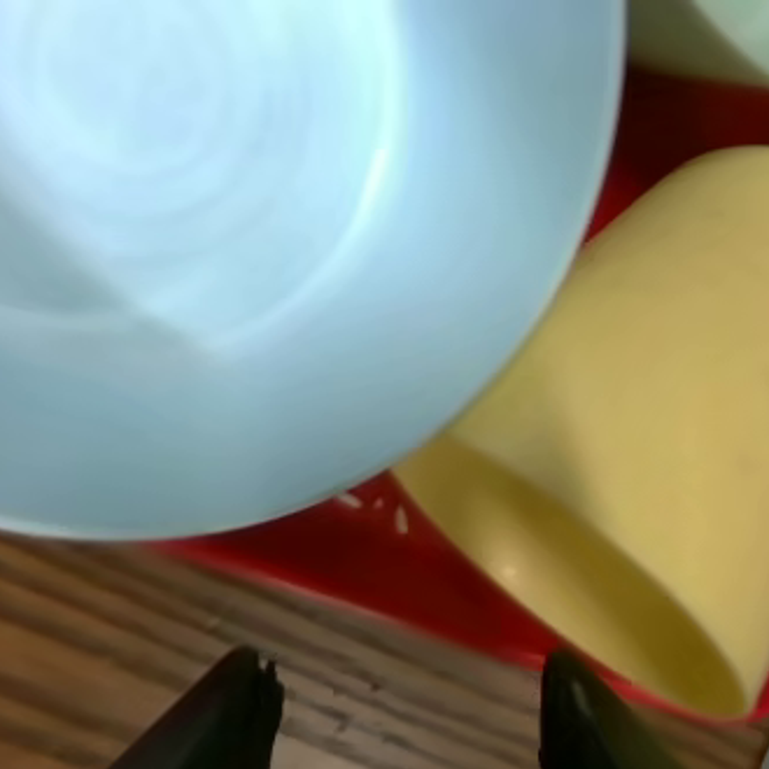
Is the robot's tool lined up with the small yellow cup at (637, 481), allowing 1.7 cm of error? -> nope
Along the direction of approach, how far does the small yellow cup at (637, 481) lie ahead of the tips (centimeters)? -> 2.7 cm
